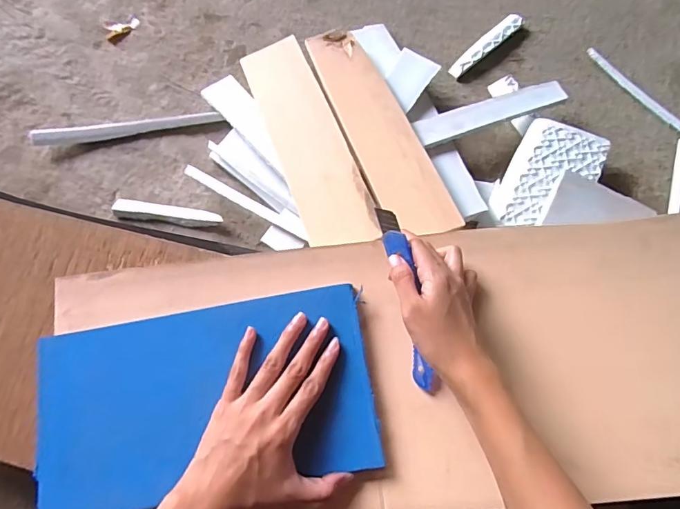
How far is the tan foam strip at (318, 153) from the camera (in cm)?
50.9
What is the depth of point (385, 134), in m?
0.514
